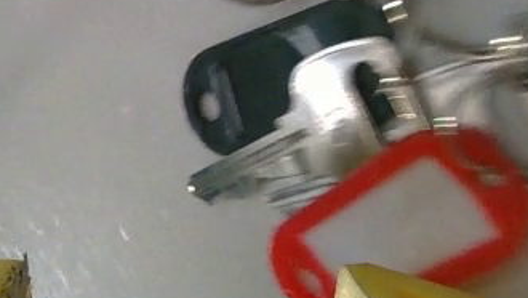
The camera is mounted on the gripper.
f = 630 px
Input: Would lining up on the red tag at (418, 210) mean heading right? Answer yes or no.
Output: Yes.
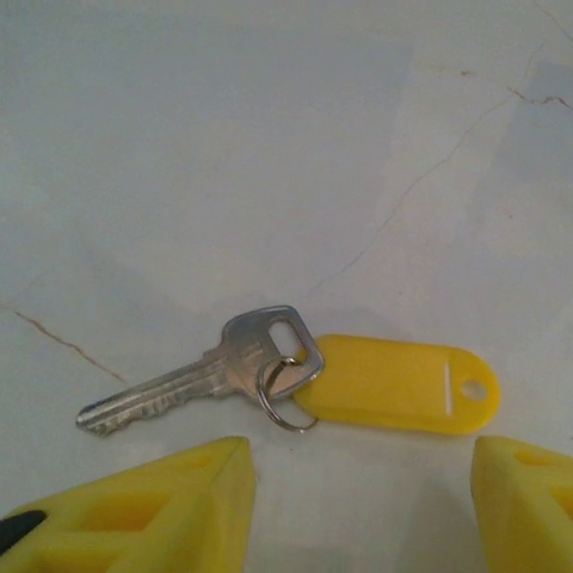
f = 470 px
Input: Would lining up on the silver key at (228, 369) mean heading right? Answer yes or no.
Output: No.
